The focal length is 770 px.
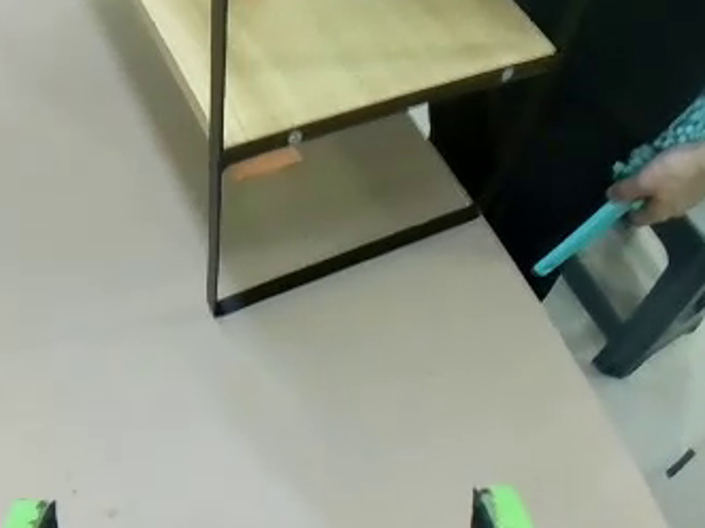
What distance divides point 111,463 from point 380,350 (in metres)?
0.178

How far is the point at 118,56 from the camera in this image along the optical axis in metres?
0.572

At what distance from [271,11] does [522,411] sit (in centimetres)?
28.3

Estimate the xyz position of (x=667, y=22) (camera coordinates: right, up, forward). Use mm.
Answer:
(270, 199, 589)

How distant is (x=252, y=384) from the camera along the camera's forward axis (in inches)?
17.86

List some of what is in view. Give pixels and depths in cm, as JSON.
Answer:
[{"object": "shelf", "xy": [395, 13], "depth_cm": 40.6}]

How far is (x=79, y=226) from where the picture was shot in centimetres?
48.9

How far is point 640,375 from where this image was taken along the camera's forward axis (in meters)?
1.481

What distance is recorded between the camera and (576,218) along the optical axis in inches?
30.60

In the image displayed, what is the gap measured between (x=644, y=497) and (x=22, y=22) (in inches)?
23.33

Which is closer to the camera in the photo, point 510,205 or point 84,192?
point 84,192

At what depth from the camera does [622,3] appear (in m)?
0.589

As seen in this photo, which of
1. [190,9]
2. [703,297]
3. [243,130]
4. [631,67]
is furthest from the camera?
[703,297]

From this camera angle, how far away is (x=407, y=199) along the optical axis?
1.775ft

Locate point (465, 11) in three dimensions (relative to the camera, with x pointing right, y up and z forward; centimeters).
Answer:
(6.7, 14.1, 41.6)

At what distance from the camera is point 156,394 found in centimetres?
44.0

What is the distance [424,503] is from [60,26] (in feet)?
1.518

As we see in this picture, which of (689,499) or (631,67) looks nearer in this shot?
(631,67)
